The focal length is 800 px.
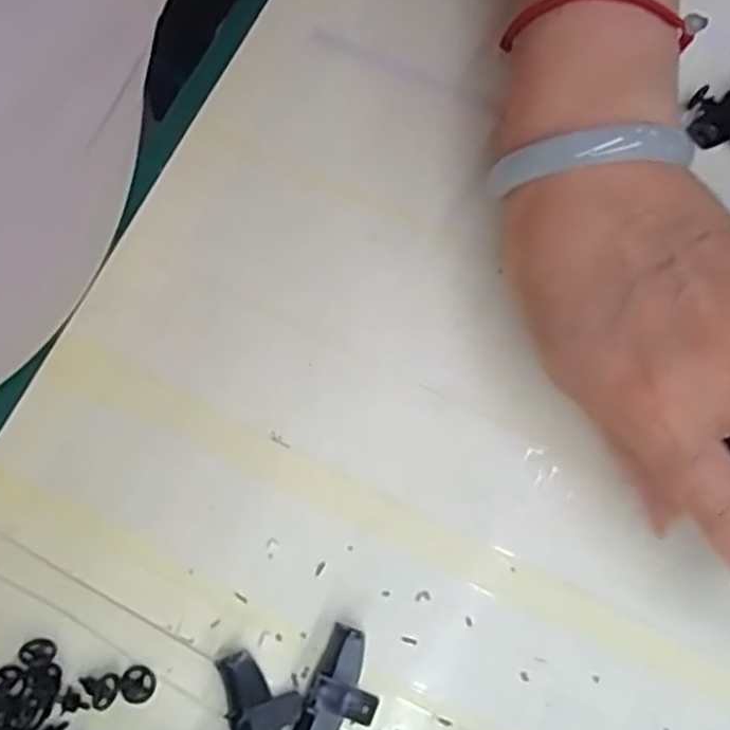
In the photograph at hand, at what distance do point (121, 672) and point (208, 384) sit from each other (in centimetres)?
9.4

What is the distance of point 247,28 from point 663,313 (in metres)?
0.19

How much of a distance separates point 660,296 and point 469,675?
0.435ft

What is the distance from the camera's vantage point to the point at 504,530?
10.38 inches

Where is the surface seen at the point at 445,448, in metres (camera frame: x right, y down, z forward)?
(0.027, 0.028, 0.269)

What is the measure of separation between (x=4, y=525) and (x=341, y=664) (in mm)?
118

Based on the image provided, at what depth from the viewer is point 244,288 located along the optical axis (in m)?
0.28

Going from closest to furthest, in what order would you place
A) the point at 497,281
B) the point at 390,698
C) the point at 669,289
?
1. the point at 669,289
2. the point at 390,698
3. the point at 497,281

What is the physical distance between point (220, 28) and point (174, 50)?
0.78 inches

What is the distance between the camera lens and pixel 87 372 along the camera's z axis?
273 mm

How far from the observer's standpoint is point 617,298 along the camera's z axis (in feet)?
0.71

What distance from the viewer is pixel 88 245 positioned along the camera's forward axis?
29.0cm

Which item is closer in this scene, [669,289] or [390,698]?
[669,289]

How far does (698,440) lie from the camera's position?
0.708 feet

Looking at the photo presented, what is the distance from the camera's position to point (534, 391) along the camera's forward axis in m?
0.27

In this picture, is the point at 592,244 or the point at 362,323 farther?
the point at 362,323

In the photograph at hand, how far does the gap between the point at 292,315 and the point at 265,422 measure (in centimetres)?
3.8

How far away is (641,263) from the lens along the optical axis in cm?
21.7

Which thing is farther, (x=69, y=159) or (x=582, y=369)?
(x=69, y=159)

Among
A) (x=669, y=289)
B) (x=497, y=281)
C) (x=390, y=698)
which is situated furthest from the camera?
(x=497, y=281)

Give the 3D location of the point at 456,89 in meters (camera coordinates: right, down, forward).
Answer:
(0.034, -0.103, 0.293)

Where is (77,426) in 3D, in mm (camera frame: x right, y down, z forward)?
(-97, 21, 271)

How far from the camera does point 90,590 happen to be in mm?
260
